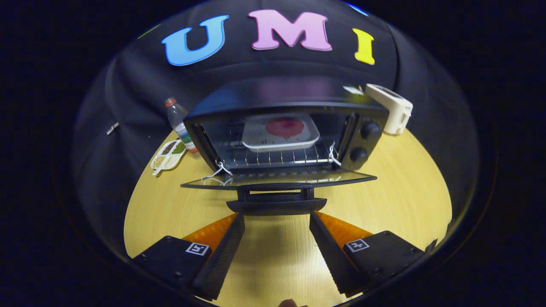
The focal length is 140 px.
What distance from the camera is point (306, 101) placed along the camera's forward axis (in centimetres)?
15.7

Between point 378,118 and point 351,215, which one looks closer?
point 378,118

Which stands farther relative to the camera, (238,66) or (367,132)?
(238,66)

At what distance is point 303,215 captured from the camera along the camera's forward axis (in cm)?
23.8

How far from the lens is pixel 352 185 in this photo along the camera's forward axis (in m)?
0.268

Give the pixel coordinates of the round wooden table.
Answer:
(405,192)

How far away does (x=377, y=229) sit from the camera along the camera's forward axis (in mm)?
172

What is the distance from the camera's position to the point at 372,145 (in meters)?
0.193

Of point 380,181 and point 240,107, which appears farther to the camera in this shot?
point 380,181

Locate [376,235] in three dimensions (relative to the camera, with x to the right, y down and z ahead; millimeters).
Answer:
(74, 67, 62)

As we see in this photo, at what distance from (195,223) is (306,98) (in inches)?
13.92

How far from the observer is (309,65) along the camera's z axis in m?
0.507

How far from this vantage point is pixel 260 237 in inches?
8.36

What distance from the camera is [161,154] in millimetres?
420

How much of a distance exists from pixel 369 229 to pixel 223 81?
81.9cm

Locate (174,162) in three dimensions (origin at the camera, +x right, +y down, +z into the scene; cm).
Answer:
(-34.9, 2.8, 37.2)

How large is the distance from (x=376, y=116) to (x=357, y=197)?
0.633ft

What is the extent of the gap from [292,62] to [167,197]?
0.787m
